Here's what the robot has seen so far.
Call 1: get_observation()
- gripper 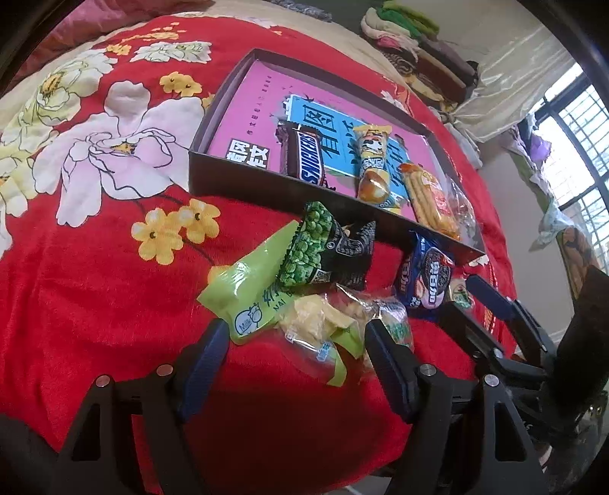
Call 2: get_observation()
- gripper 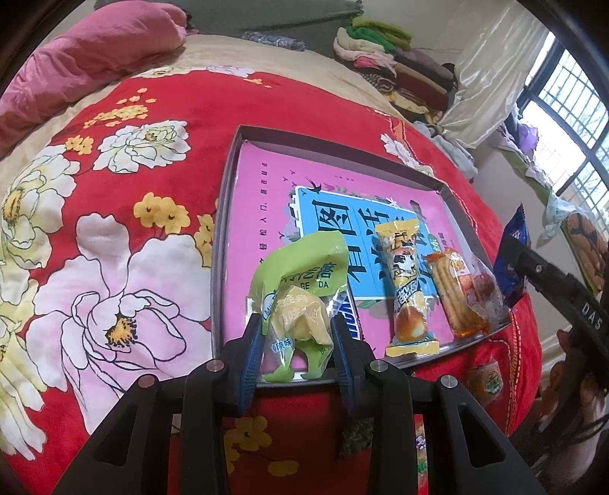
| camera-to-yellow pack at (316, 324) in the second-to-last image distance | 11.7 centimeters |
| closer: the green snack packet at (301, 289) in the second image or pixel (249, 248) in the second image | the green snack packet at (301, 289) in the second image |
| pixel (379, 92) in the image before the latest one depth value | 37.0 centimeters |
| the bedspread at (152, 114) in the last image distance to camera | 20.8 centimeters |
